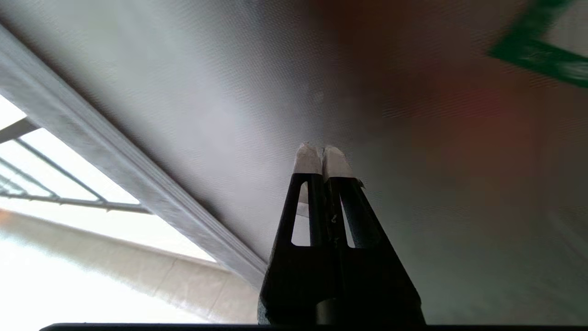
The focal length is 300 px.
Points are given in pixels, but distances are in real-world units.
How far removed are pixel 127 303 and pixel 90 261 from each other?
3.029ft

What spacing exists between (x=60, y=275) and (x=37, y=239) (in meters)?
1.064

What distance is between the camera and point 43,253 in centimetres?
322.3

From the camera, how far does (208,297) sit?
5.890ft

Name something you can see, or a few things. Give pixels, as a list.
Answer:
- green-edged sticker (537, 50)

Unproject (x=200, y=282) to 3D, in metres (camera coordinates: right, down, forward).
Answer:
(-0.607, 0.738, 1.904)

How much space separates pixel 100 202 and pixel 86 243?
46.36 inches

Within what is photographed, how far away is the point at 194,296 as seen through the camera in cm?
185.1

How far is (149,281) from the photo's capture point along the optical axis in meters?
2.168

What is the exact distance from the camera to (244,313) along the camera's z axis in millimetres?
1589

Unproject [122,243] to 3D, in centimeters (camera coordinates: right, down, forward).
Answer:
(-157.6, 69.1, 269.9)

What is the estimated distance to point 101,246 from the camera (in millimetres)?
2828

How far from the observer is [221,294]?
1.757 m

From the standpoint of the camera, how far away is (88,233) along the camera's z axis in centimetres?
315.6

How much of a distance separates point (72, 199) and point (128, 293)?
98.0 cm
